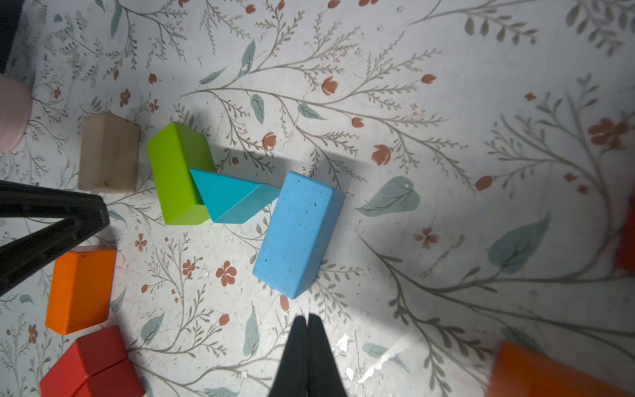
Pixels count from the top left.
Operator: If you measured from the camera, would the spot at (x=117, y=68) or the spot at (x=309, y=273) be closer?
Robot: the spot at (x=309, y=273)
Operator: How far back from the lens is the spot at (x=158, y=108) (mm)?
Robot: 205 mm
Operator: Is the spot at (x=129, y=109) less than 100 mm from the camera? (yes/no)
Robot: no
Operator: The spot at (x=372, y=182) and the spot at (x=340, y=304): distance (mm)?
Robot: 70 mm
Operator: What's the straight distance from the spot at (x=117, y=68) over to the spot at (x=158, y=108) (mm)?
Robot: 83 mm
